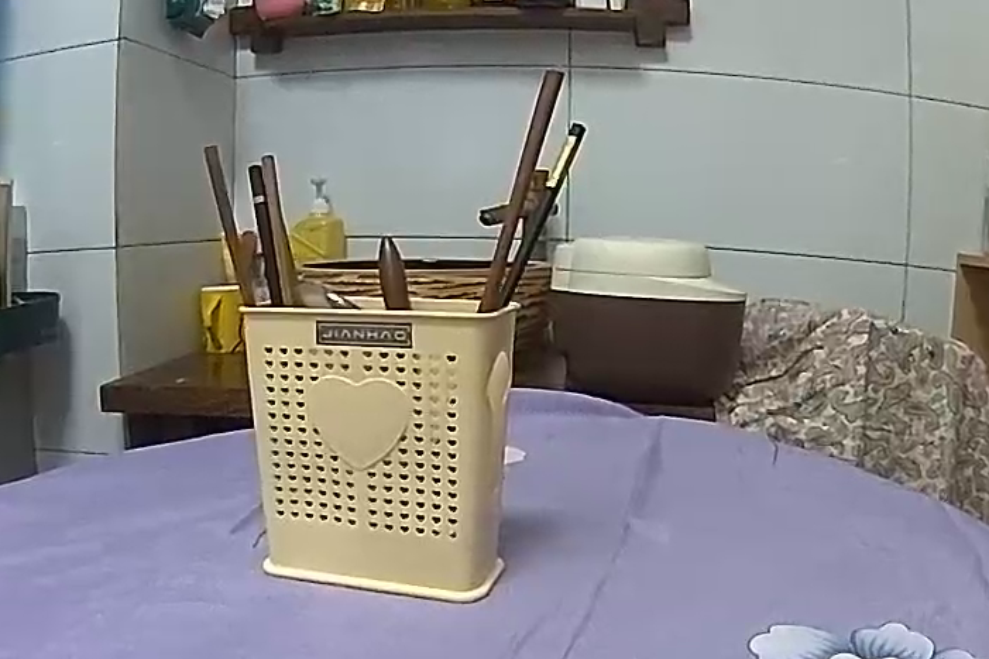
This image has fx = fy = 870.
how wide the beige holder is?
(A) 0.29 m (B) 0.14 m
-> (B)
What is the distance between the camera and the beige holder?
(A) 0.25 m (B) 1.37 m (C) 0.44 m (D) 0.78 m
-> (C)
